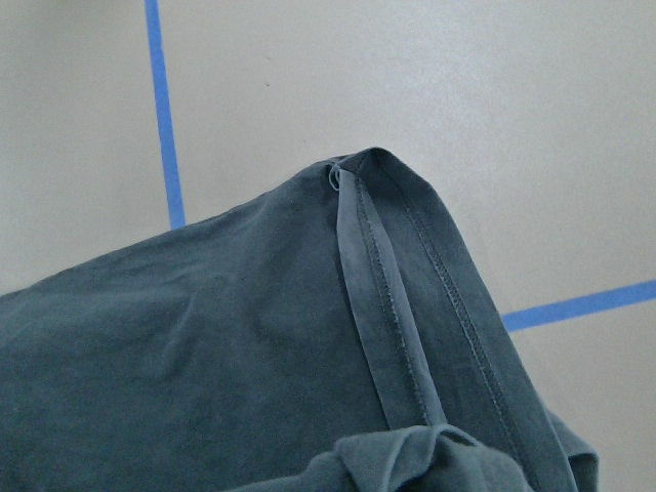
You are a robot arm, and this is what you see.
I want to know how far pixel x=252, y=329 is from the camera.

Pixel x=252, y=329 sits about 26.0 cm away.

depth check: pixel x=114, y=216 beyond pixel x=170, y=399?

yep

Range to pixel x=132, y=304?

Looks like 27.1 cm.

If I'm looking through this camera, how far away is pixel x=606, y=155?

Somewhere near 27.9 cm.

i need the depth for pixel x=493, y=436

Estimated at 22.7 cm.

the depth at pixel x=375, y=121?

30.4 cm.

